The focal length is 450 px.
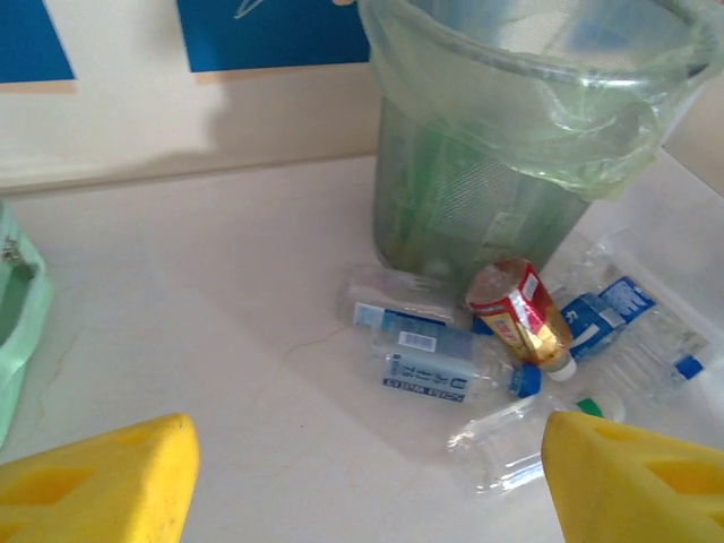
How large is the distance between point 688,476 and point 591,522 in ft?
0.06

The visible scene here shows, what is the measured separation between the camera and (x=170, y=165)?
0.62 m

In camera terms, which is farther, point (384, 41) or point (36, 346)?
point (36, 346)

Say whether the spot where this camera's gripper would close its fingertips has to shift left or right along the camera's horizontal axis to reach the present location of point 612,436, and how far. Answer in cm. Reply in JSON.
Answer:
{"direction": "right", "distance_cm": 4.3}

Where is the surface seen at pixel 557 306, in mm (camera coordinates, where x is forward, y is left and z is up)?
(450, -197, -36)

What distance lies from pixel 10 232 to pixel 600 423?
49.2 centimetres

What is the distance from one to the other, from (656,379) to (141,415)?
1.599 feet

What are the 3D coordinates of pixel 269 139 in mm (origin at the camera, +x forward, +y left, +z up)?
(634, 133, 187)

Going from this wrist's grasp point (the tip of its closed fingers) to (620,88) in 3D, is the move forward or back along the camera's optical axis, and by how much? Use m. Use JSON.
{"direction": "forward", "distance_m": 0.178}

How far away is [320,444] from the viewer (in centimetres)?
38.7

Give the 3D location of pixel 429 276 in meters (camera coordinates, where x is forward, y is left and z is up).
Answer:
(0.473, -0.071, -0.006)

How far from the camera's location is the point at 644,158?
0.31m

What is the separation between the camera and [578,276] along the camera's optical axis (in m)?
0.49

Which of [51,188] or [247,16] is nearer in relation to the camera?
[247,16]

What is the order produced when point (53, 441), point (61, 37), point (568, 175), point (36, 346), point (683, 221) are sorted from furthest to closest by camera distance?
point (683, 221) → point (61, 37) → point (36, 346) → point (53, 441) → point (568, 175)

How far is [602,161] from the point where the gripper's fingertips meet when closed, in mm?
291

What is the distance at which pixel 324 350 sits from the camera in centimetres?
44.8

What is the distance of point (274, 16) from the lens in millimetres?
514

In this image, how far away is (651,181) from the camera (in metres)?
0.70

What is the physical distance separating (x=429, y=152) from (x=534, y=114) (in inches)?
3.81

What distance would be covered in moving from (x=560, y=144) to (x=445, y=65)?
3.77 inches

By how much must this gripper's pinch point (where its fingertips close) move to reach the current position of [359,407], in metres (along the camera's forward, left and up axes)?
(0.318, 0.005, -0.092)

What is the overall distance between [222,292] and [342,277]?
13.3 centimetres

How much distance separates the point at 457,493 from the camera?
370 millimetres

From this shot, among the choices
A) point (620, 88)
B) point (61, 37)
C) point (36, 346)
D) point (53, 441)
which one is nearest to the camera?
point (620, 88)

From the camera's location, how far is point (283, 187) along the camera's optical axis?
0.61 meters
